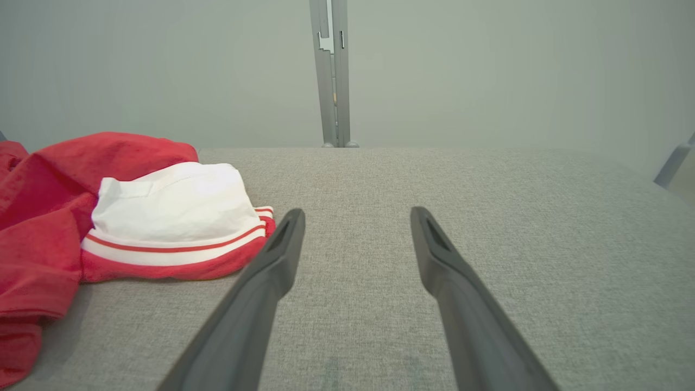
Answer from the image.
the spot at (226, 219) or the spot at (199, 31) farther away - The spot at (199, 31)
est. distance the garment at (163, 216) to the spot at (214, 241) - 4.8cm
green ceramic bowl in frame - False
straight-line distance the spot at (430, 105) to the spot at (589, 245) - 52.2cm
